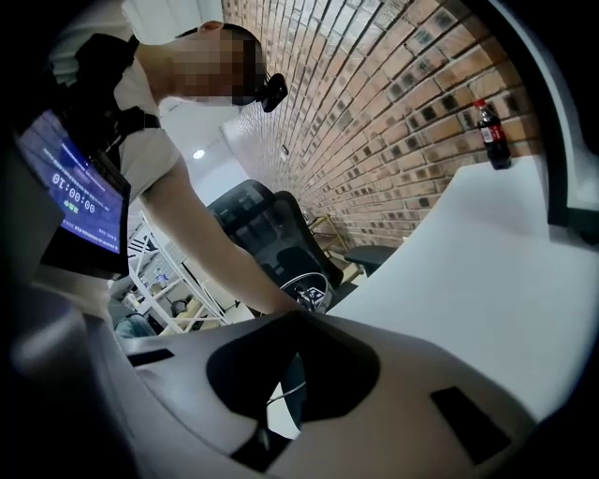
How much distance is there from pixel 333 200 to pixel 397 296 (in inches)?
42.15

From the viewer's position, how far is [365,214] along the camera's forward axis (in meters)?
0.875

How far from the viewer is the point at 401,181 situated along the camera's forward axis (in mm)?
499

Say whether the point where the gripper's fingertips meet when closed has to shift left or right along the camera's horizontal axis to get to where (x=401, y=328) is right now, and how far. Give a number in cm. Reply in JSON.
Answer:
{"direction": "right", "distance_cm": 11.3}

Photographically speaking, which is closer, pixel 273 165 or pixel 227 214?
pixel 227 214

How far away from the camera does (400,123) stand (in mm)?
338

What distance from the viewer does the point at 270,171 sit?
221.6 centimetres

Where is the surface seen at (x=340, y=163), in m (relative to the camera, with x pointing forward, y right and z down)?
(0.761, 0.254, -0.438)

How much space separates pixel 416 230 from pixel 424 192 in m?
0.385

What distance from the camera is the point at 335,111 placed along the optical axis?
51.9 centimetres

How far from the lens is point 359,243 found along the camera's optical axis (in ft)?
3.911

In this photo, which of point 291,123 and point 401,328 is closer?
point 401,328

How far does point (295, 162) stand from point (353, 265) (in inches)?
44.02

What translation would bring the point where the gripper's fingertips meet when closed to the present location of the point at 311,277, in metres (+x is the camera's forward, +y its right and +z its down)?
(0.339, 0.052, 0.078)

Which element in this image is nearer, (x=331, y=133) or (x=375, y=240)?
(x=331, y=133)

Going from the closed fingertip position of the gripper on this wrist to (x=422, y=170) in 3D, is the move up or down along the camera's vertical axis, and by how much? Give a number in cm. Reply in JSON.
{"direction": "up", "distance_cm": 29.3}

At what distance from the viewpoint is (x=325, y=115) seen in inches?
22.90

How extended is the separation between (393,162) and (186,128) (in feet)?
7.762

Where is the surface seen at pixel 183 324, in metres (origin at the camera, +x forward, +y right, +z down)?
(1.006, -1.091, 0.839)

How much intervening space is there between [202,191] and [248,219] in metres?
4.466

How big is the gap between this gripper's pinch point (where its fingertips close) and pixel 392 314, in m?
0.122

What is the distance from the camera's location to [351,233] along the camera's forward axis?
1216mm

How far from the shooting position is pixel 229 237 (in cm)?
59.8

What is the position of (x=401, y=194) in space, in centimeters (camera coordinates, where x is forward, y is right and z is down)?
(53.1, 46.7, -19.2)

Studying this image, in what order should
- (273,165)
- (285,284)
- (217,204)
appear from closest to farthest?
(285,284)
(217,204)
(273,165)

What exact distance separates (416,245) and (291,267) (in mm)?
511

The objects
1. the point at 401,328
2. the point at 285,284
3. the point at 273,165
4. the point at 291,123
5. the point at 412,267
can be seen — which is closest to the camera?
the point at 401,328
